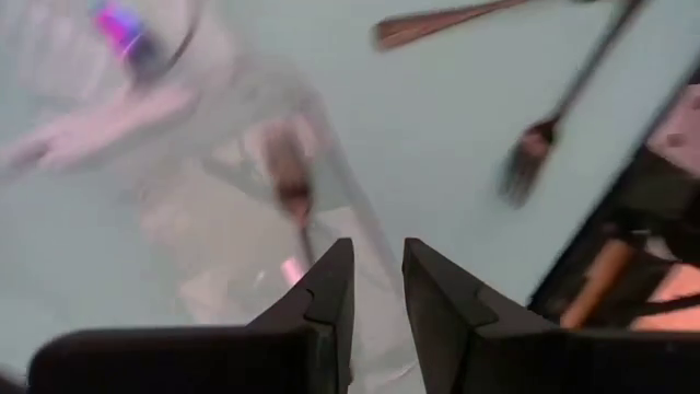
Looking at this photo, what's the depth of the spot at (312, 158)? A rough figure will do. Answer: 26 cm
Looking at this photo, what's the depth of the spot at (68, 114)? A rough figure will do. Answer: 25 cm
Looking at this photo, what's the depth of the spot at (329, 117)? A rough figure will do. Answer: 26 cm
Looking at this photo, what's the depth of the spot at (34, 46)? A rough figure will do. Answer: 25 cm
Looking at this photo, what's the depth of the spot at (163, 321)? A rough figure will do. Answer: 28 cm
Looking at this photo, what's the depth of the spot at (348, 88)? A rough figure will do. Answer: 25 cm
